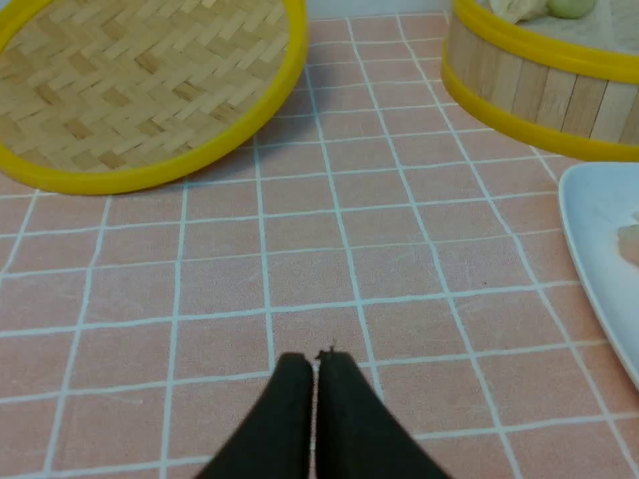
**Depth to point [452, 48], please. [m] Tell me briefly.**
Point [452, 48] sits 0.470 metres from the camera.

**For this image, is point [360, 420] less than 0.048 metres away from the camera?**
no

**What distance separates point [572, 392] from the camera? [m] Tell me briefly.**
Along the camera's viewing axis, point [572, 392] is 0.276 metres out.

**Give me the range from the camera to point [196, 331]. [m] Tell me briefly.**
From where the picture was taken, point [196, 331] is about 0.294 metres away.

**What is the distance between the camera and point [505, 122]? [m] Tell me briefly.**
The estimated depth of point [505, 122] from the camera is 0.435 metres.

